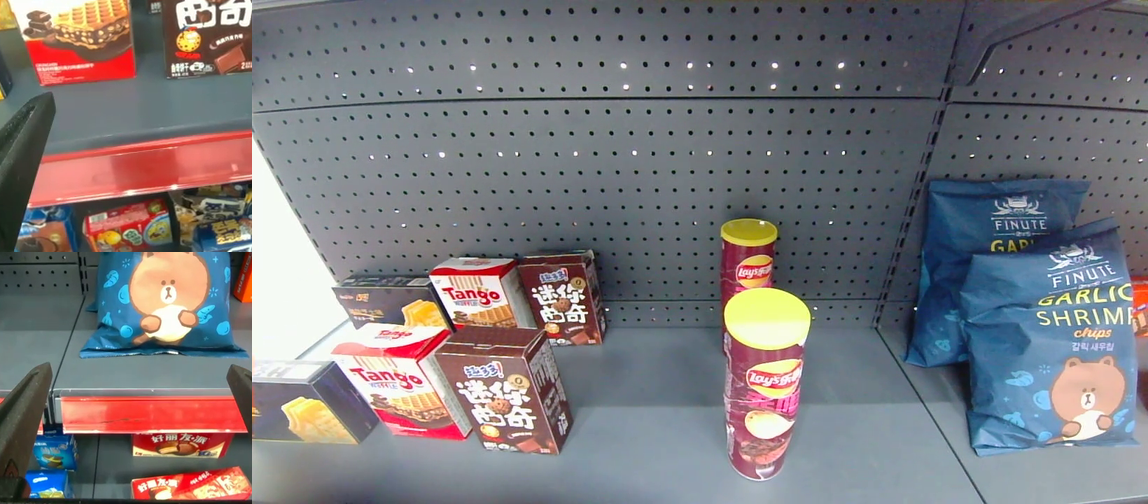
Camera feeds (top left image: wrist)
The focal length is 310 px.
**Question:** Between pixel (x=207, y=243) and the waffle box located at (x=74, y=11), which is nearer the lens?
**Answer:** waffle box located at (x=74, y=11)

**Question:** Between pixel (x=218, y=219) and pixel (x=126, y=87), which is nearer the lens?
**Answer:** pixel (x=126, y=87)

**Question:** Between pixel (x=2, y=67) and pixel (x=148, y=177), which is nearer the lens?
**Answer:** pixel (x=148, y=177)

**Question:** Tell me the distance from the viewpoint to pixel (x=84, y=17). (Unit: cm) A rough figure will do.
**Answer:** 27

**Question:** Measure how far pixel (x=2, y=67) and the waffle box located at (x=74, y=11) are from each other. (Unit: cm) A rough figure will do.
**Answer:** 10

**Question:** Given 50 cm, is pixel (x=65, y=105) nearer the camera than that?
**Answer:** yep

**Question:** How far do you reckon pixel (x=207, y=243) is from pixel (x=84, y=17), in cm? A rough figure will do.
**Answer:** 35

